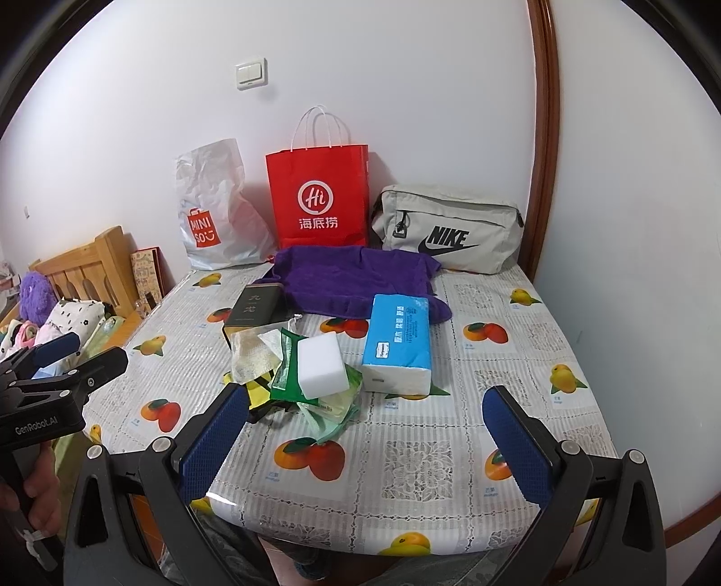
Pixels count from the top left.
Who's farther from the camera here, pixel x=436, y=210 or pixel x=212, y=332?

Pixel x=436, y=210

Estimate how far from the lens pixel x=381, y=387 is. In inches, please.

14.0 inches

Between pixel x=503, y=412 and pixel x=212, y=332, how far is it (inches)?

20.1 inches

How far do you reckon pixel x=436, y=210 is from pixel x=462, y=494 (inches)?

22.0 inches

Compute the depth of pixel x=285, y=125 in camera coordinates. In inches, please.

23.9 inches

